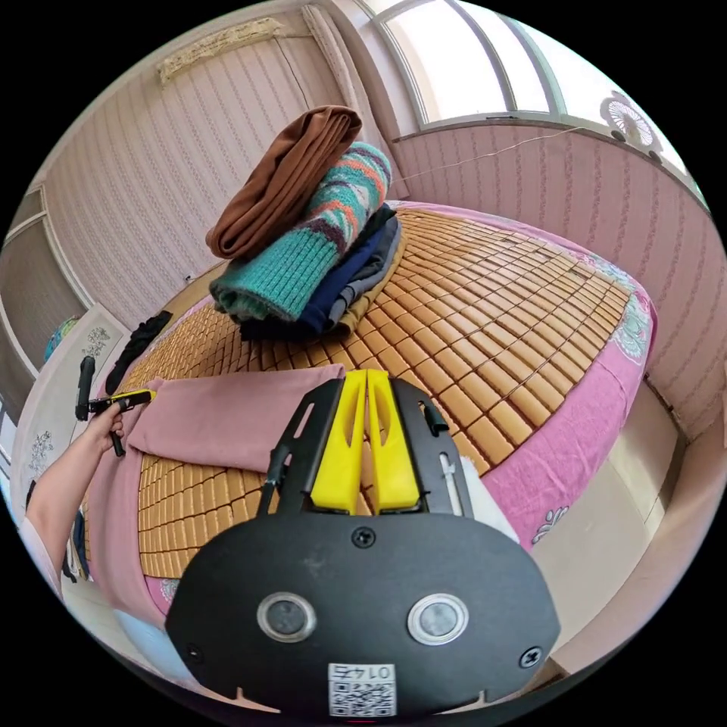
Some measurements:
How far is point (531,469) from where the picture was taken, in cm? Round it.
13cm.
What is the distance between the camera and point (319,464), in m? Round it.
0.07m.
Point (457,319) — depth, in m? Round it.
0.26m.
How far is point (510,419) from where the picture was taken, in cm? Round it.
17cm.
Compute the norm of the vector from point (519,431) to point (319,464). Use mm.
181mm.
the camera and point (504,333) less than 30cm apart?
Yes.
